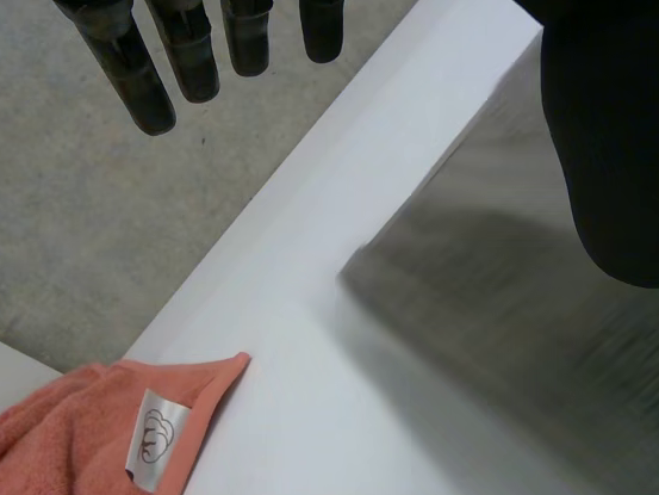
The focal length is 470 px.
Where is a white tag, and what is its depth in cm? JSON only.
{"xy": [150, 439], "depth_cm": 28.1}
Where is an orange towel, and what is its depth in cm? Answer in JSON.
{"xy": [49, 461], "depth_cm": 34.3}
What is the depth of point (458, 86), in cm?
35.2
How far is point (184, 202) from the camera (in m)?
0.63
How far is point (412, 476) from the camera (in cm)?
16.6
